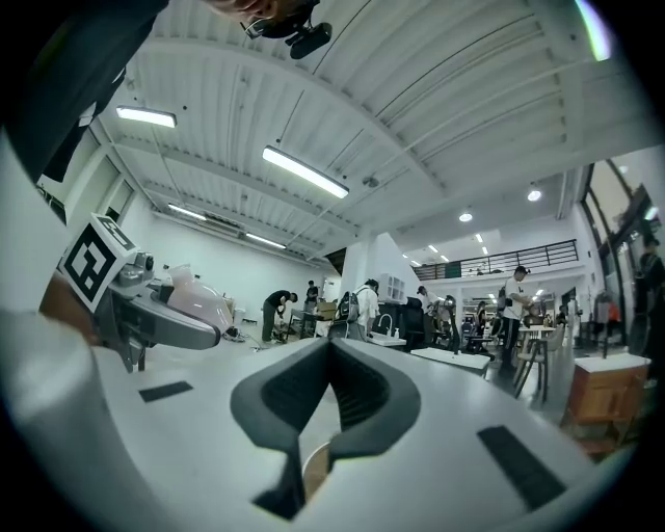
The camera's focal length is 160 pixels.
(1) Relative to the camera, is the spot at (281, 220) farther off than the spot at (334, 254)? (Y/N)
Solution: N.
(2) Given 2.4 metres, is the spot at (249, 282) nearer the camera than that? (Y/N)
Solution: N.
(3) How much farther into the scene does the spot at (284, 244) lie than the spot at (320, 165)?
Solution: 2.65 metres.
